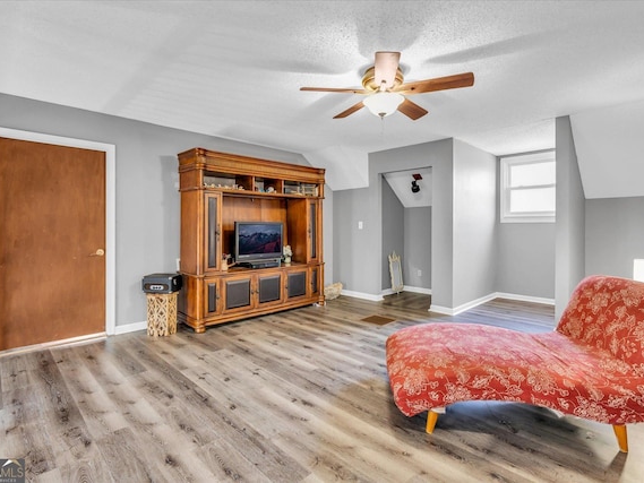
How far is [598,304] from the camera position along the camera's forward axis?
2.43 metres

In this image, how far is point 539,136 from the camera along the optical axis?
4.82 m

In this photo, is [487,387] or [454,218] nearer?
[487,387]

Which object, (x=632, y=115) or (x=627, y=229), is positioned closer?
(x=632, y=115)

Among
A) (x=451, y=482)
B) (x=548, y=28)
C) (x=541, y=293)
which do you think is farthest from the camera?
(x=541, y=293)

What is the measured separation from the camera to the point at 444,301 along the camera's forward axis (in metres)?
5.06

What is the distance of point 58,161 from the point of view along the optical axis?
3.60m

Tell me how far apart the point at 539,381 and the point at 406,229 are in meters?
5.01

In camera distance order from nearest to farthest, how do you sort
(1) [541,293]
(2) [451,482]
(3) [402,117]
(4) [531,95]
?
(2) [451,482], (4) [531,95], (3) [402,117], (1) [541,293]

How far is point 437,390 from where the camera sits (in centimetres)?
202

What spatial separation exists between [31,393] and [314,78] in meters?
3.30

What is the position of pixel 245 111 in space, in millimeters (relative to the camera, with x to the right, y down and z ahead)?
(-849, -1430, 3805)

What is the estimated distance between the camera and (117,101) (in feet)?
11.3

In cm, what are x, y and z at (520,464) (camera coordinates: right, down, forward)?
(104, 117, 185)

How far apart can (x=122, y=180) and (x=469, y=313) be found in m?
4.88

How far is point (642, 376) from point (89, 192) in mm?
4853

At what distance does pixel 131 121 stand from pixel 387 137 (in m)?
3.28

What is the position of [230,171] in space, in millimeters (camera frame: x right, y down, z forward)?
(-1155, -882, 4347)

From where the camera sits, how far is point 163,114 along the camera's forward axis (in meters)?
3.89

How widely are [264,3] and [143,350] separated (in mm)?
3239

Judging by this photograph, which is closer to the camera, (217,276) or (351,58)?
(351,58)

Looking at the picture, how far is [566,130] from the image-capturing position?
160 inches

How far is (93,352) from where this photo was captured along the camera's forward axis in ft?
11.2
